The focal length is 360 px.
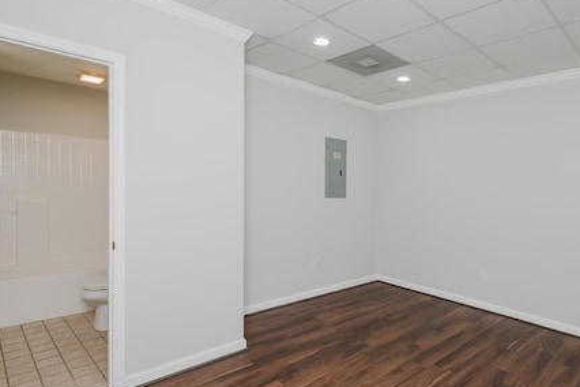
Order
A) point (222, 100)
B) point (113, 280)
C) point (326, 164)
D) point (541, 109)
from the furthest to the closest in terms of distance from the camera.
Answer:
point (326, 164)
point (541, 109)
point (222, 100)
point (113, 280)

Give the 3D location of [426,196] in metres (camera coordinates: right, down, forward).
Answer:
(1.82, 0.05, 4.56)

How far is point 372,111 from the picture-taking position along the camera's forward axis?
5.17 m

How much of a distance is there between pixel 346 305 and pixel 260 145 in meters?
2.10

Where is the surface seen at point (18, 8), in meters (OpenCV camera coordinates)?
(-1.46, -1.00, 2.14)

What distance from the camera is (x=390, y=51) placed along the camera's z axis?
3154 millimetres

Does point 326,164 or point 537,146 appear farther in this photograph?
point 326,164

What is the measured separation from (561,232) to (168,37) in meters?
3.95

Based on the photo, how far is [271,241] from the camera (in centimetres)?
408

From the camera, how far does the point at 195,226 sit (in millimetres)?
2746

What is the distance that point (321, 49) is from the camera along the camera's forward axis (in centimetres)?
324

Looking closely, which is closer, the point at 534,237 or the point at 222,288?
the point at 222,288

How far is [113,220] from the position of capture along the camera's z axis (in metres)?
2.44

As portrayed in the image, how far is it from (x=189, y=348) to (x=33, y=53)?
8.56 feet

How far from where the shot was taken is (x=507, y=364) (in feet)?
8.87

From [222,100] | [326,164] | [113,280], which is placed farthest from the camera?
[326,164]

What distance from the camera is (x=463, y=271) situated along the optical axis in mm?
4153

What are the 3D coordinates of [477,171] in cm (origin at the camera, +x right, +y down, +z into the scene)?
(223, -26, 404)

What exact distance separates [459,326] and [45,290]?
427cm

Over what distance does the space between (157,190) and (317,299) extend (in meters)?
2.58

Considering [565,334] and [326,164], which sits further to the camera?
[326,164]

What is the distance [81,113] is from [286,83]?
7.51 ft

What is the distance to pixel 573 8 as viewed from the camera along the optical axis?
2231 millimetres
